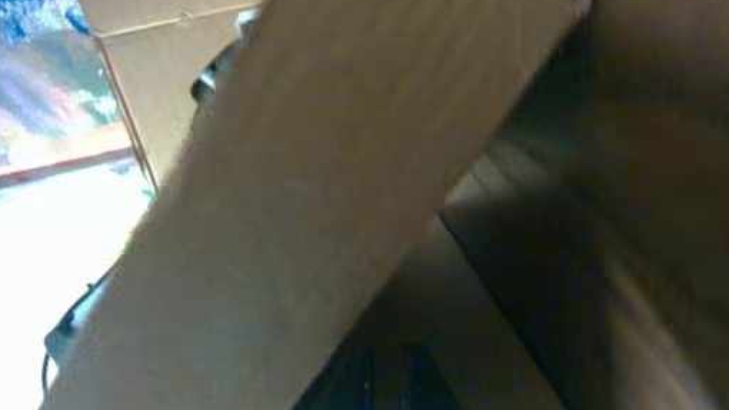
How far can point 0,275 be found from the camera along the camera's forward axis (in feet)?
3.565

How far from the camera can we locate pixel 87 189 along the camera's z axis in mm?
1025

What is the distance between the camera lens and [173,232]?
0.063 metres

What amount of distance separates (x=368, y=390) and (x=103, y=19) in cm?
103.4

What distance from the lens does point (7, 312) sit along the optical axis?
3.688 feet

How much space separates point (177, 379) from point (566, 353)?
0.088 meters

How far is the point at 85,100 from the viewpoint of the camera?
3.131 ft

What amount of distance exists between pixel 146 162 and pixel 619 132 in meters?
1.057

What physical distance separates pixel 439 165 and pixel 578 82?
0.031 metres

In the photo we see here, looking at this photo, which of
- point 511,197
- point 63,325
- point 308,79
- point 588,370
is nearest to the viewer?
point 308,79

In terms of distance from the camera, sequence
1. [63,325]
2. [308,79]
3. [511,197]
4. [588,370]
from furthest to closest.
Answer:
[63,325], [511,197], [588,370], [308,79]

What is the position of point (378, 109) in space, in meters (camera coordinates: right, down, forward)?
(0.002, -0.013, 0.062)

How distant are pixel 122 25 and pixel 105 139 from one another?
240mm

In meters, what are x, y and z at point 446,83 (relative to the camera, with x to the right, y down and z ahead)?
(0.011, -0.016, 0.062)

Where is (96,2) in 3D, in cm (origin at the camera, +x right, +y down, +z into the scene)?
(-50.5, -38.3, 88.2)

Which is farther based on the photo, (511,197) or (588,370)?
(511,197)

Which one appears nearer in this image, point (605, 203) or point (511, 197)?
point (605, 203)

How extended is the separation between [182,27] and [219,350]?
3.169 ft

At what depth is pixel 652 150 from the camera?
0.062 m

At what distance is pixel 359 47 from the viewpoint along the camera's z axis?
0.058 metres

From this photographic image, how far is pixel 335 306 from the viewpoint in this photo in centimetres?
7.2

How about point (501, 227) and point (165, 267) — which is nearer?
point (165, 267)

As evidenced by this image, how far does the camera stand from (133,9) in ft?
2.911
